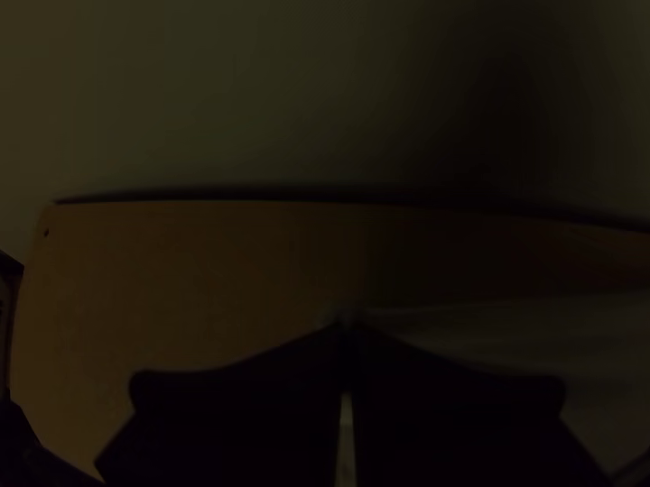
The spot at pixel (351, 270) lies at roughly 178 millimetres from the camera.
The distance between the camera and the spot at pixel (84, 330) comes out to 160 millimetres.
The image puts the spot at pixel (596, 329) at a depth of 153 millimetres.
From the lens, the spot at pixel (132, 248) is about 184 millimetres away.
Looking at the spot at pixel (158, 52) and the spot at pixel (236, 270), the one further back is the spot at pixel (236, 270).
